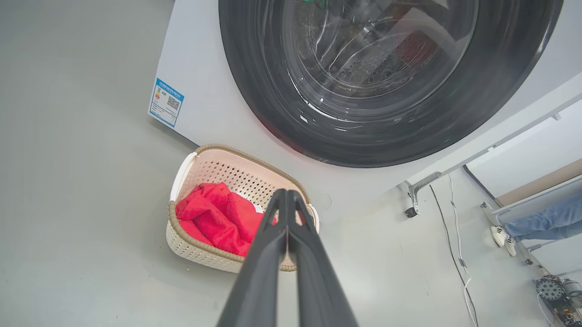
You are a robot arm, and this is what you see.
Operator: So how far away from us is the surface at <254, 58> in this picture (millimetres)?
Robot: I'd estimate 375 millimetres.
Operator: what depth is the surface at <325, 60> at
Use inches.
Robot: Looks like 16 inches.
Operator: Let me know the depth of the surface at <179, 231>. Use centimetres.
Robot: Somewhere near 31 centimetres.
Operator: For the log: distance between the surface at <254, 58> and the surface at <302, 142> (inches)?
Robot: It's about 7 inches.
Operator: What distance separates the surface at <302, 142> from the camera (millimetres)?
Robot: That's 441 millimetres.
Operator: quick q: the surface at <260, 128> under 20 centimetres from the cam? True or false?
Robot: False.
